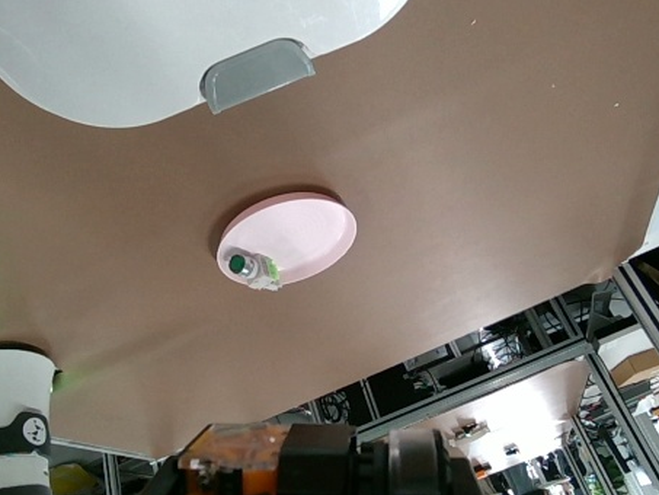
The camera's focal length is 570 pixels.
Prompt: how about the spot at (x=92, y=438), is it farther than 60 in from the camera
Response: no

Prompt: Estimate the camera's range to the spot at (x=627, y=139).
Response: 31.0 in

Prompt: Tell me which of the spot at (x=223, y=335) and the spot at (x=162, y=447) sits nearer to the lens.
Response: the spot at (x=223, y=335)

Prompt: What's nearer the camera in this picture, the spot at (x=415, y=10) or the spot at (x=252, y=79)?
Response: the spot at (x=252, y=79)

